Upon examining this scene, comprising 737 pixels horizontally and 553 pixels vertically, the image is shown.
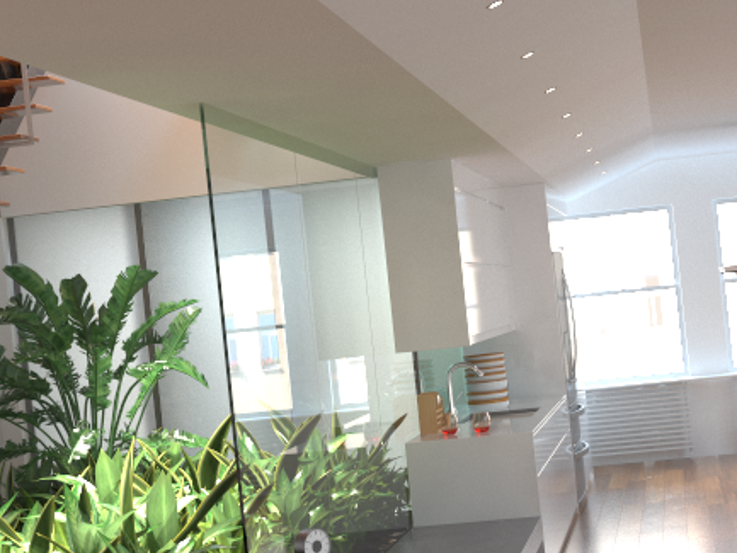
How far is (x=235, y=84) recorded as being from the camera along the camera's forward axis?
4.76 m

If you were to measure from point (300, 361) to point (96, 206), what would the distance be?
10.6ft

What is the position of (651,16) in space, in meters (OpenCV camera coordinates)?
(1.07, -0.99, 5.66)

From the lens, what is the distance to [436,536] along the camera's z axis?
748 centimetres

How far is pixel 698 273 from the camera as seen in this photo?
12577mm

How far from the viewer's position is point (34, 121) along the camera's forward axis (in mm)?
8918

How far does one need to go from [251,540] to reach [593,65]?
8.27ft

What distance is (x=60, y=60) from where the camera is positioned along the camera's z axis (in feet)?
13.4

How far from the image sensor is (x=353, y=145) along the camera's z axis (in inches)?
268

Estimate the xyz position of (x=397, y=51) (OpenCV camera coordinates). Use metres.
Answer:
(0.09, -0.66, 4.47)

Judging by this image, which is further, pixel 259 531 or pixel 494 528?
pixel 494 528

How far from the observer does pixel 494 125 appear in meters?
6.68

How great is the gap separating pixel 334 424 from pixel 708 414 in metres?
6.85

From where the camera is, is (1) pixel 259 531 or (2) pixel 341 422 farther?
(2) pixel 341 422

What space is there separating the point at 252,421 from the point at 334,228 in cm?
175

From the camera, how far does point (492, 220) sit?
31.0 ft

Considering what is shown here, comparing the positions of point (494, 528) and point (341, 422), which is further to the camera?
point (494, 528)

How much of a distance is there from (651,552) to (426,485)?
1466 millimetres

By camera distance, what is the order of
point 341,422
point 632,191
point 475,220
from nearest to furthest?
point 341,422 → point 475,220 → point 632,191

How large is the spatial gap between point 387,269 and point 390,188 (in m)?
0.43

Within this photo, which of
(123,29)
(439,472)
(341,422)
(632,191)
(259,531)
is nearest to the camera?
(123,29)

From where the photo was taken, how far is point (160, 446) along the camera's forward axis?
782 centimetres

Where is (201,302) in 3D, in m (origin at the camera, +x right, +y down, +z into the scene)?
(-0.95, 0.15, 8.81)
